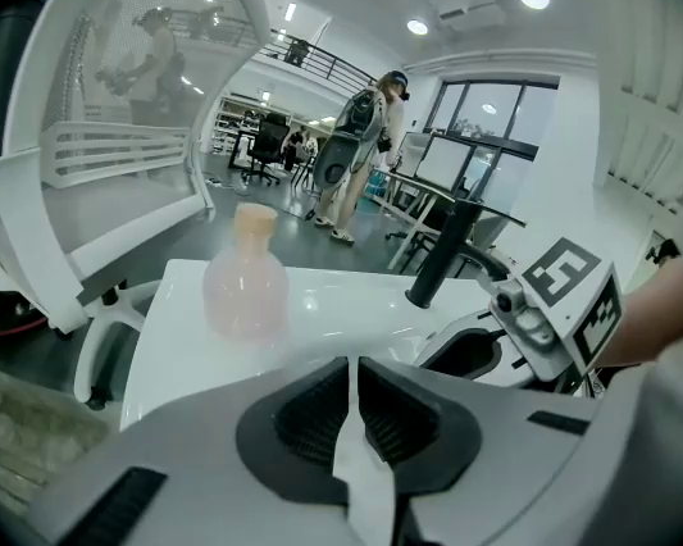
I need to know: is pixel (313, 91) over 200 centimeters from the camera? Format: JSON
=> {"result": true}
Estimate depth: pixel (263, 310). (Unit: centimeters) Format: JSON
=> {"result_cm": 15}
What's the z-distance of pixel (312, 155) from the camera? (Unit: centimeters) Format: JSON
=> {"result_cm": 302}
